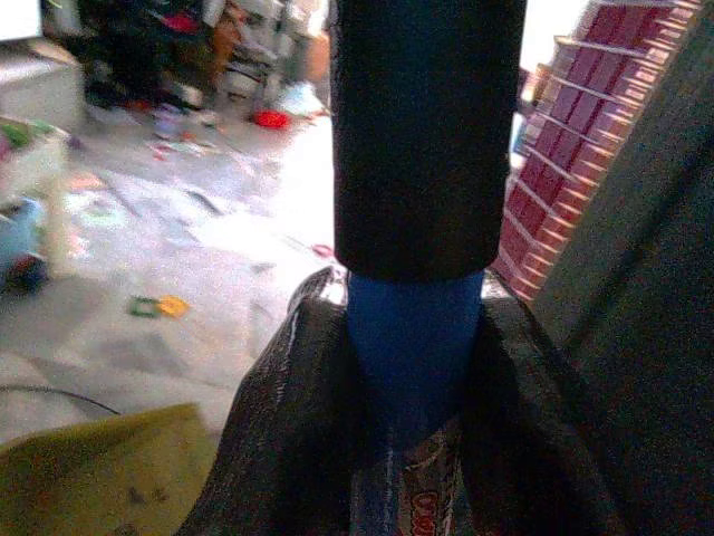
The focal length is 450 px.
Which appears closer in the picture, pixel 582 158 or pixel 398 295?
pixel 398 295

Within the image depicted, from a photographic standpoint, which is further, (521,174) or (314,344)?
(521,174)

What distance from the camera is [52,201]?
1013 millimetres

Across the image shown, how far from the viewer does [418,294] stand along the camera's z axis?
0.199 ft

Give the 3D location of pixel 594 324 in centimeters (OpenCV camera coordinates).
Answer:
(30.6, 7.8, 58.3)

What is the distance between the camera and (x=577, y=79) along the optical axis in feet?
1.815

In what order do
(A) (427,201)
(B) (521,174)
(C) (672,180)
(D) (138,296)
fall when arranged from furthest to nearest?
(D) (138,296)
(B) (521,174)
(C) (672,180)
(A) (427,201)

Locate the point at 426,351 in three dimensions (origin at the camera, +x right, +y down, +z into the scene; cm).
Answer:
(1.0, 1.2, 6.5)

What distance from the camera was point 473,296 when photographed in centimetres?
6.4

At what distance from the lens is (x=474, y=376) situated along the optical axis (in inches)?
2.77

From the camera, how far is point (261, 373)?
66 millimetres

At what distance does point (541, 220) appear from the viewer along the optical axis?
1.854 ft

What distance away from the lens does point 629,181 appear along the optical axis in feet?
1.635

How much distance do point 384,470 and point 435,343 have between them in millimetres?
28

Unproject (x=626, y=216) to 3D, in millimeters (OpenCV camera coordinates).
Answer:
(309, -55, 517)

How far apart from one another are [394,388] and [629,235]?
559mm

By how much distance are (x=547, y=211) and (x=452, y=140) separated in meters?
0.553

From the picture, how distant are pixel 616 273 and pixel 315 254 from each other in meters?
1.063

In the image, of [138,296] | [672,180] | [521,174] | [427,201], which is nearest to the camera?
[427,201]

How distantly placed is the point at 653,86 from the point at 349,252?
0.524 meters

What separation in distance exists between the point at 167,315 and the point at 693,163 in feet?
3.453

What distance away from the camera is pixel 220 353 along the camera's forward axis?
1046 mm

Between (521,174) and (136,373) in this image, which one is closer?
(521,174)
